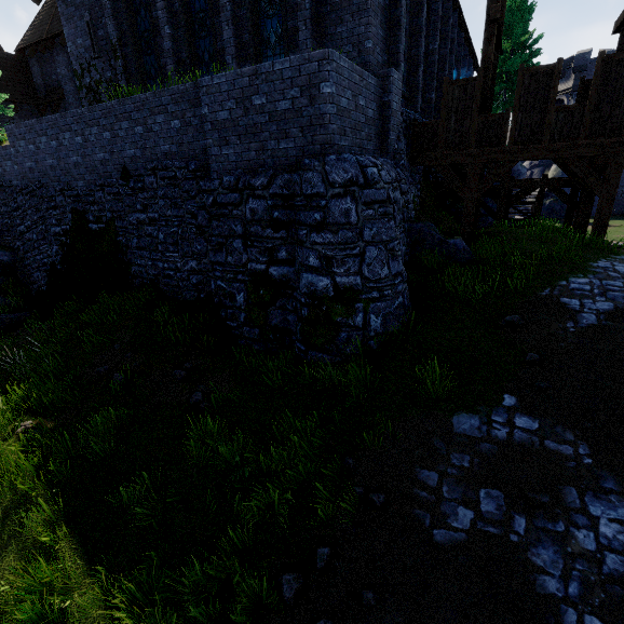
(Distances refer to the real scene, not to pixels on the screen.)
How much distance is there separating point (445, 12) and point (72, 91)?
71.3 feet

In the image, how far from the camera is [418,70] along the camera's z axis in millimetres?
14152

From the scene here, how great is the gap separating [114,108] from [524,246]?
484 inches

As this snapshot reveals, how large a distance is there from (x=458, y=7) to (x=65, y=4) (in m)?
18.7

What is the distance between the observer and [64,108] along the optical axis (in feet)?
73.1

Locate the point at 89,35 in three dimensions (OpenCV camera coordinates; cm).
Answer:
(-988, -1225, 1536)

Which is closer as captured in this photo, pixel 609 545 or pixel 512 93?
pixel 609 545

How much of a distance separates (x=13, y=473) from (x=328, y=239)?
23.0 feet

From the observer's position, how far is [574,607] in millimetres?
3573

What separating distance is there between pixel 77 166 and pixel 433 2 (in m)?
16.5

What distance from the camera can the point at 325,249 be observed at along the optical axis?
729cm

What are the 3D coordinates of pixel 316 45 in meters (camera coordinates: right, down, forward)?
(0.15, -8.52, 11.16)

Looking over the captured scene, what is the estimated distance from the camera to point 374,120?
9.29m

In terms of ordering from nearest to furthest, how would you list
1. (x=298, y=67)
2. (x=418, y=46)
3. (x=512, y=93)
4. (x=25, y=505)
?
(x=25, y=505) → (x=298, y=67) → (x=418, y=46) → (x=512, y=93)

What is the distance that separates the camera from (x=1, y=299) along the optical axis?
45.5 feet

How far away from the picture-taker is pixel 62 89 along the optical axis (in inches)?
844

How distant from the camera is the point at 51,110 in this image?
22725mm

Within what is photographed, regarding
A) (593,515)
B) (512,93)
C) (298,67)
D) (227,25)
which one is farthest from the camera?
(512,93)

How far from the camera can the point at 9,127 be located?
12862mm

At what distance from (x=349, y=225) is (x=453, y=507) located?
17.1ft

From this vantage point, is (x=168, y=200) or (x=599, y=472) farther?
(x=168, y=200)

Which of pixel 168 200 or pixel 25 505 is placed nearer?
pixel 25 505

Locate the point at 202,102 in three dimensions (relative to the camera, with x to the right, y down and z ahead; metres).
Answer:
(-2.68, -5.13, 8.49)
